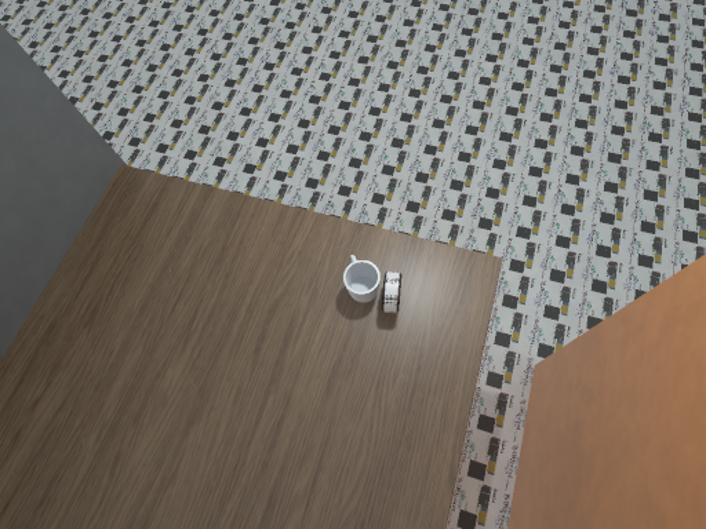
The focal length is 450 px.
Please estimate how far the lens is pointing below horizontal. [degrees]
66
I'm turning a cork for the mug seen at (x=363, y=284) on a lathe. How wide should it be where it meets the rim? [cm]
6.6
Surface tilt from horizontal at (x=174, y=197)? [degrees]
0
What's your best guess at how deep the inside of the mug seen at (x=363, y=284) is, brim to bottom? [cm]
6.6
